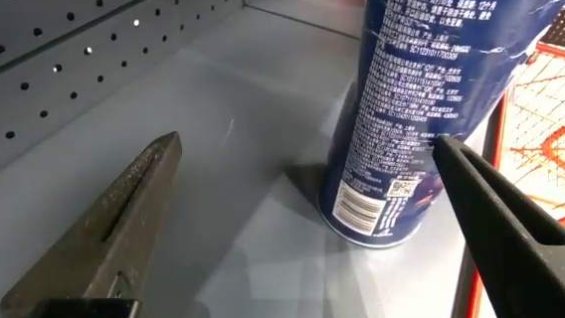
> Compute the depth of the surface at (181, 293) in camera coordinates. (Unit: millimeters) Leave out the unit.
169
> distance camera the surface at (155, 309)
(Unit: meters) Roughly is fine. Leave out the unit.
0.16
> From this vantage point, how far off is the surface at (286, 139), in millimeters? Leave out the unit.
245
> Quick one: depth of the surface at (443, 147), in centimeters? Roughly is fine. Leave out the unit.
12
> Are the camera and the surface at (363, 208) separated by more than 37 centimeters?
no
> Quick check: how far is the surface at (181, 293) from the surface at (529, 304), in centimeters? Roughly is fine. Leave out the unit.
15
